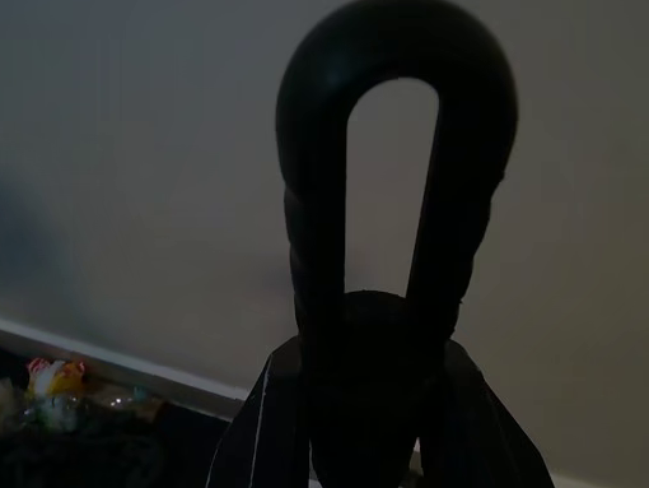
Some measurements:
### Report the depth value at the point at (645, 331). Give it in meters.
around 0.389 m

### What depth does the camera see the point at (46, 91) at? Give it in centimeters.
around 38.2 cm

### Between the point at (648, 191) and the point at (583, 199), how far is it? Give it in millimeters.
around 34 mm

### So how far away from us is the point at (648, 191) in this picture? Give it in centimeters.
around 30.7 cm

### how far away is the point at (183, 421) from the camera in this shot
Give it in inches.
around 28.6 in

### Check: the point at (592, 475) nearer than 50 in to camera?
yes

